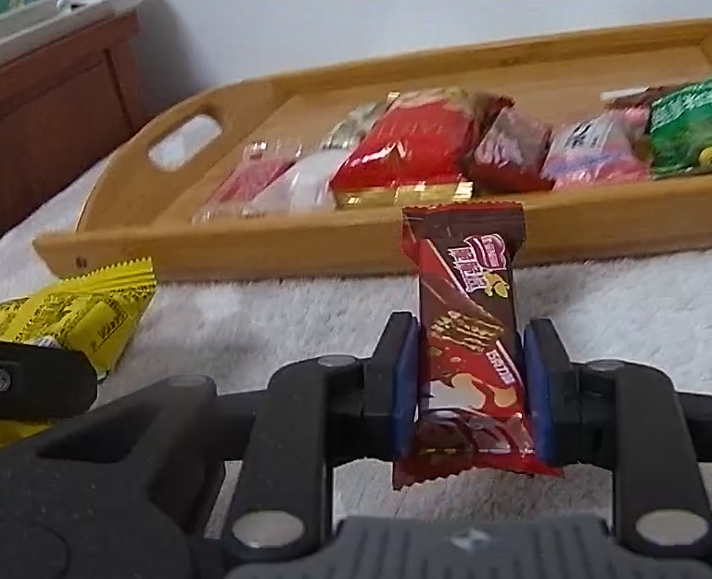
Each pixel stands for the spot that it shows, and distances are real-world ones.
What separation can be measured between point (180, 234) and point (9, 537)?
23.7cm

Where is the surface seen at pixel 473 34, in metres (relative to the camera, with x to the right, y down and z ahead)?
(0.117, -0.259, 0.667)

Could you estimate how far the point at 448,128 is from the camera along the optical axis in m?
0.278

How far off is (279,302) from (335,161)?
0.075 meters

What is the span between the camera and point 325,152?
32.5cm

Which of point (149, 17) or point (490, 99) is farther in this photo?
point (149, 17)

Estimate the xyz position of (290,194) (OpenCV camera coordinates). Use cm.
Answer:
(-2.9, -4.1, 30.5)

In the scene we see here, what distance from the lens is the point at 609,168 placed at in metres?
0.239

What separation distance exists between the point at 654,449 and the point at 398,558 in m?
0.034

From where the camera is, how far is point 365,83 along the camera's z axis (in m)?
0.482

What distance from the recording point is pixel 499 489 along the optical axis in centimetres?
16.1

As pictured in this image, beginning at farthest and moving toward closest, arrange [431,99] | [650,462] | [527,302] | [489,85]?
[489,85], [431,99], [527,302], [650,462]

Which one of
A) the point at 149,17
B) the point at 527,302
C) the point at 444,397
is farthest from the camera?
the point at 149,17

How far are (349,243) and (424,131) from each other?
59 millimetres

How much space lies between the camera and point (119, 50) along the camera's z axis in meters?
0.675

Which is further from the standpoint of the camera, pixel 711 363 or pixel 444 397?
pixel 711 363

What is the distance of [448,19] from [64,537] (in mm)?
685

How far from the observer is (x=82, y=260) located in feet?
1.044

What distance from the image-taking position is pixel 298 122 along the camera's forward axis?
45.0 centimetres

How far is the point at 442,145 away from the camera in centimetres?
27.2

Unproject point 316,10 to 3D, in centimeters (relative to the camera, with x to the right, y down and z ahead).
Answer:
(-4.8, -29.5, 70.2)

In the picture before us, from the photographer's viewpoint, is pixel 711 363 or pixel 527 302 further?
pixel 527 302

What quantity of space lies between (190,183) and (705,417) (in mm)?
343
